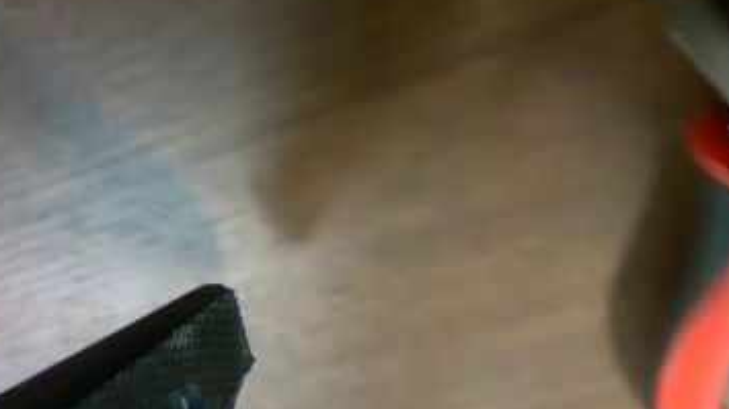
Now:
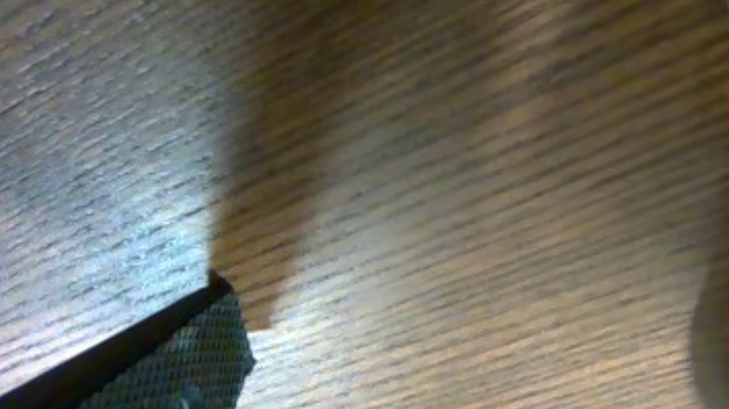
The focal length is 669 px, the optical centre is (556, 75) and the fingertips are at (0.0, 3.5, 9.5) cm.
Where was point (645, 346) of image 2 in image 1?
[572, 305]
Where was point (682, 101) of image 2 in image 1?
[613, 72]
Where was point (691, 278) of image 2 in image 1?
[615, 240]
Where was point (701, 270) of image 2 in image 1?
[624, 232]
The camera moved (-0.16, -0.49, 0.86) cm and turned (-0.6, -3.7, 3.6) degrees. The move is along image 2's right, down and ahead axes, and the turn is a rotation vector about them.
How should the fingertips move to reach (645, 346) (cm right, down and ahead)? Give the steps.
In image 1: (572, 305)
Lens distortion: small
Corrected for the turn = (572, 305) rotated by (0.6, 3.7, -3.6) degrees = (629, 295)
Shift in y = 295 - 346 = -51 px
Pixels from centre = 295 - 75 = 220 px
Depth = (focal length * move down - pixels from centre * move ahead) / shift = (669 * (-0.49) - 220 * 0.86) / (-51) = (-327.81 - 189.2) / (-51) = -517.01 / (-51) = 10.1 cm
Right of the camera = (x - centre x) * depth / focal length = (645 - 556) * 10.1 / 669 = 1.3 cm
Down from the camera = (y - centre y) * depth / focal length = (346 - 75) * 10.1 / 669 = 4.1 cm
From the fingertips = (right, down, depth) - fingertips = (1.3, 4.1, 10.1) - (0.0, 3.5, 9.5) = (1.3, 0.6, 0.6) cm
Between the fingers? yes
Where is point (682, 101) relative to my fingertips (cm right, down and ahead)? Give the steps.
In image 1: (613, 72)
Lens distortion: small
Corrected for the turn = (613, 72) rotated by (0.6, 3.7, -3.6) degrees = (656, 60)
Shift in y = 60 - 101 = -41 px
Pixels from centre = 60 - 75 = -15 px
Depth = (focal length * move down - pixels from centre * move ahead) / shift = (669 * (-0.49) - (-15) * 0.86) / (-41) = (-327.81 - (-12.9)) / (-41) = -314.91 / (-41) = 7.7 cm
Right of the camera = (x - centre x) * depth / focal length = (682 - 556) * 7.7 / 669 = 1.5 cm
Down from the camera = (y - centre y) * depth / focal length = (101 - 75) * 7.7 / 669 = 0.3 cm
From the fingertips = (right, down, depth) - fingertips = (1.5, 0.3, 7.7) - (0.0, 3.5, 9.5) = (1.5, -3.2, -1.8) cm
Between the fingers? no
